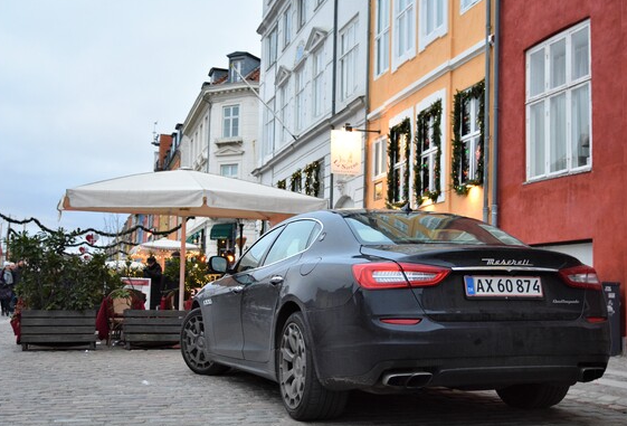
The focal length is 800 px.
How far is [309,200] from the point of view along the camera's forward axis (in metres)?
12.4

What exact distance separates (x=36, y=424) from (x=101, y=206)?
6753mm

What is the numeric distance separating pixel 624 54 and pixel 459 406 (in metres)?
7.22

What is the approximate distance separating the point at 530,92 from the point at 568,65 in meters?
1.24

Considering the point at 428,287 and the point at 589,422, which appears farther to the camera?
the point at 589,422

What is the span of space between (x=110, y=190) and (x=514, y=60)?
299 inches

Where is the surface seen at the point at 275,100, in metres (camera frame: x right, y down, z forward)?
(-1.62, -4.80, 34.10)

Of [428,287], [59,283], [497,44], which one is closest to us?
[428,287]

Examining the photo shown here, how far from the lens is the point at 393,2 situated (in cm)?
2076

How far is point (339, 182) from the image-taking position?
23761mm

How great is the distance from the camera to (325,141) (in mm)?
26060

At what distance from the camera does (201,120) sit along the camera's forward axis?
5205cm

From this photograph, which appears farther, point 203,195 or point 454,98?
point 454,98

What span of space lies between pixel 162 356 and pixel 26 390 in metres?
3.67

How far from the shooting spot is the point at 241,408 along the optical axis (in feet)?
19.8

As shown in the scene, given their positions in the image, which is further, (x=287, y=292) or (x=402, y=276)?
(x=287, y=292)

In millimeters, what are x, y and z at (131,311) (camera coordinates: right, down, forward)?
(-2607, 1407, 11441)

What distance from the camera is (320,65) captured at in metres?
28.0

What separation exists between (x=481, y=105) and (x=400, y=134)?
440 centimetres

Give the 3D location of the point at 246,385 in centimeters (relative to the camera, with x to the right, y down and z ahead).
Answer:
(-62, 160, 746)

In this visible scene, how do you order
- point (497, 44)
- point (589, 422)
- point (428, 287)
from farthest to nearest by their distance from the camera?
1. point (497, 44)
2. point (589, 422)
3. point (428, 287)

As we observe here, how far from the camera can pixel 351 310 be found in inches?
190

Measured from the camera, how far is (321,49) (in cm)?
2776
